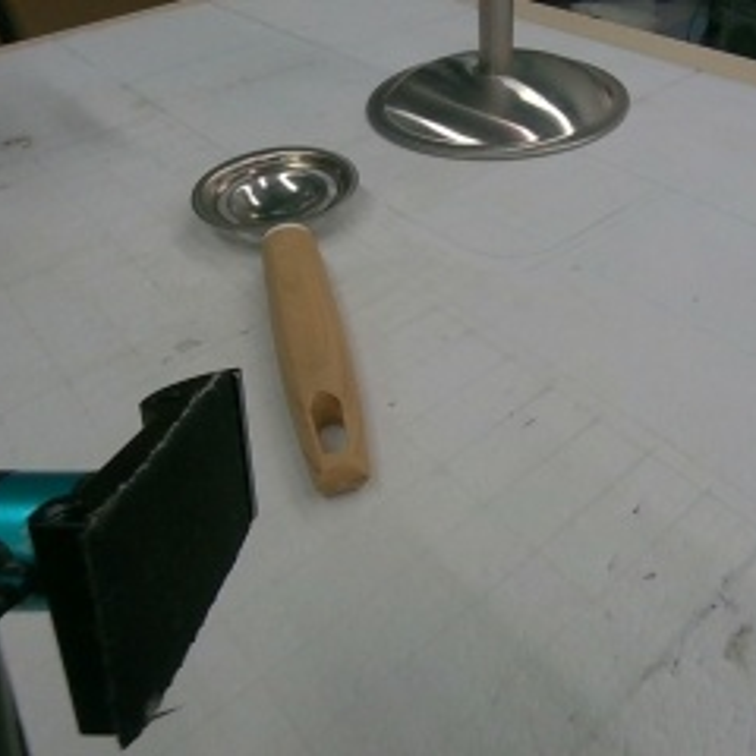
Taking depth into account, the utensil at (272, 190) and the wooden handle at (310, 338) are 12.2 cm apart.
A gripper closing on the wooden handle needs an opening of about 2.1 cm.
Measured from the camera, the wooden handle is 22.1 cm away.
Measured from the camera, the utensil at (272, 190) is 31.3 cm away.
